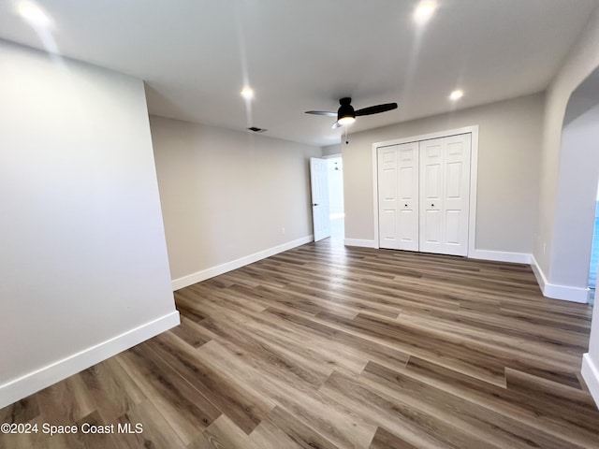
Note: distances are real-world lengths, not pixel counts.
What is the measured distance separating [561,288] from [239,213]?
4581 mm

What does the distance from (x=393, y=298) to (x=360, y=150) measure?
11.0ft

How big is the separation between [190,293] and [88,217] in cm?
181

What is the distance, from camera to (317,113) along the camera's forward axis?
290cm

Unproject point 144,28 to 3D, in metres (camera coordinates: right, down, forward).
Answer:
(-1.07, -1.36, 1.70)

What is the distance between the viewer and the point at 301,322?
103 inches

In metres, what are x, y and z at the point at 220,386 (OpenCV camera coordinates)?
(-0.59, 1.20, 1.82)

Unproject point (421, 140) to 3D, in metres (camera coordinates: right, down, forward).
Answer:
(2.24, -1.54, 4.51)

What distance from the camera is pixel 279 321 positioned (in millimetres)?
2668

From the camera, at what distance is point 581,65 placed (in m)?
1.99

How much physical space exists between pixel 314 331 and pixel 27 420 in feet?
6.99

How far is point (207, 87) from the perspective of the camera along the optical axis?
105 inches

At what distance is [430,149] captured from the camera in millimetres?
4457

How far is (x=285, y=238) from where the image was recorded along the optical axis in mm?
5742

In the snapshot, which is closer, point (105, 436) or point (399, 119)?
point (105, 436)

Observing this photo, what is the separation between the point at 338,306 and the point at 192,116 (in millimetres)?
3321

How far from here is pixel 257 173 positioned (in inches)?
195

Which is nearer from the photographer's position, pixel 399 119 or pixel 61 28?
pixel 61 28

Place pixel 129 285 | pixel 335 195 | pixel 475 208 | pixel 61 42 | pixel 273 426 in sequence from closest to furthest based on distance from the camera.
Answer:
pixel 273 426 → pixel 61 42 → pixel 129 285 → pixel 475 208 → pixel 335 195

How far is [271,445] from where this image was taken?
1.38m

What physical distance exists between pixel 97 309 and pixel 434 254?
16.4 feet

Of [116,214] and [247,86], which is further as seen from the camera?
[247,86]

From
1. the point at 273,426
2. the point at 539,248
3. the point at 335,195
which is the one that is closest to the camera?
the point at 273,426
